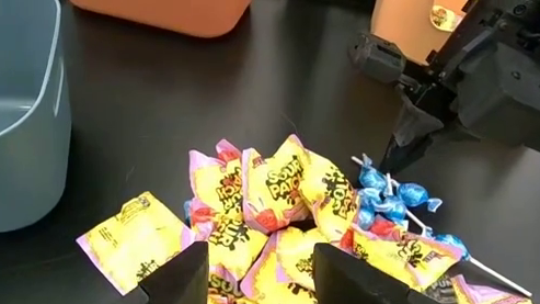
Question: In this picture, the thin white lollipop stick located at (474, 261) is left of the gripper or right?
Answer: right

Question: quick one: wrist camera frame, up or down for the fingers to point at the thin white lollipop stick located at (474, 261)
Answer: down

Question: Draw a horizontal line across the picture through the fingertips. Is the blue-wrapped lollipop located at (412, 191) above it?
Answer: yes

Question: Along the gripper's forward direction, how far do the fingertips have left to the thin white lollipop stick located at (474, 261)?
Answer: around 16.3 centimetres

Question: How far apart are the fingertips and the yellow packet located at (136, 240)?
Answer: around 18.8 centimetres

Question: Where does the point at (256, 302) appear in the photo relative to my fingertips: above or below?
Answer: below

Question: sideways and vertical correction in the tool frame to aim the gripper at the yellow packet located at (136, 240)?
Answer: 8.3 centimetres left / 7.0 centimetres down

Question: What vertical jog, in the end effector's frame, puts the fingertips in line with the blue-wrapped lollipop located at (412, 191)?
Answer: 4.7 centimetres down

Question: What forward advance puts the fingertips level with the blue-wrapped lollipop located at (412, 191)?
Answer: around 20.7 centimetres

